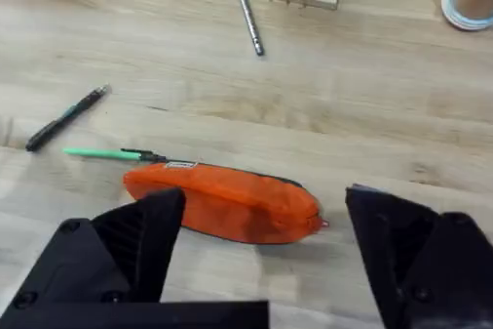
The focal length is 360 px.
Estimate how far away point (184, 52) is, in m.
0.513
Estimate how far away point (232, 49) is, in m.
0.508
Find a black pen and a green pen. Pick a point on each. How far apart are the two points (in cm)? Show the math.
Black pen: pixel (43, 136), depth ≈ 50.4 cm
Green pen: pixel (126, 154), depth ≈ 48.7 cm
Difference in the image plane ≈ 12.7 cm
Depth difference = 50.4 − 48.7 = 1.7 cm
Straight-line distance = √(difference in the image plane² + depth difference²) = √(12.7² + 1.7²) = 12.8 cm
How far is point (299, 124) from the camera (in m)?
0.481
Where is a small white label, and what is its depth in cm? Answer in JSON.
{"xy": [171, 165], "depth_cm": 42.4}
